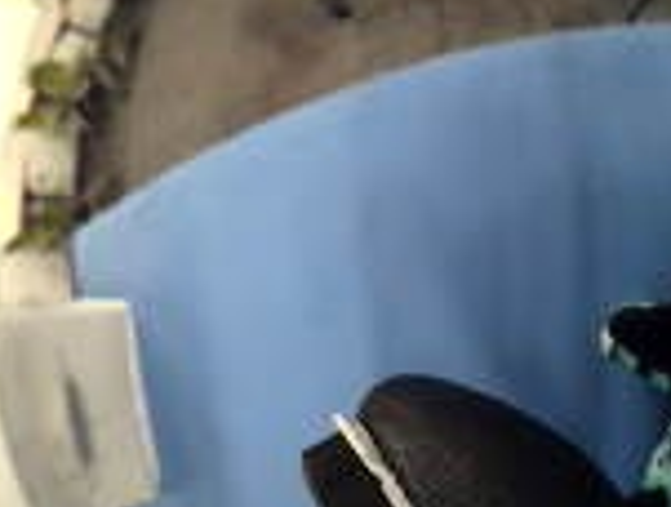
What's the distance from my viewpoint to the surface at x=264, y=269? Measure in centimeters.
The camera is 21.6 centimeters from the surface at x=264, y=269.
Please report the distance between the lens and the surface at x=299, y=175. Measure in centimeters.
That's 19.8 centimeters.
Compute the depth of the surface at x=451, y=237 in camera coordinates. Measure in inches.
5.9 inches from the camera.
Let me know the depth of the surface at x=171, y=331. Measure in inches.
It's 11.4 inches away.
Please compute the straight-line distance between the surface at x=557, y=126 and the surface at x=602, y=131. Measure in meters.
It comes to 0.019 meters.
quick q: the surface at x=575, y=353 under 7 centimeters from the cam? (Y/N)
N
